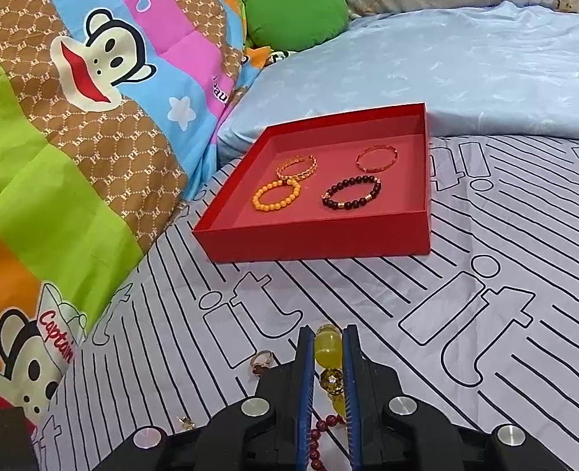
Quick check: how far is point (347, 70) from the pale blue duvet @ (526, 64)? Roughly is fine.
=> 36 cm
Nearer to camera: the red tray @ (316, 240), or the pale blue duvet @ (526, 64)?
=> The red tray
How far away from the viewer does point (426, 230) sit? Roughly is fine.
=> 28 cm
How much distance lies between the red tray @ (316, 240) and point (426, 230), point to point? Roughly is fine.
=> 10 cm
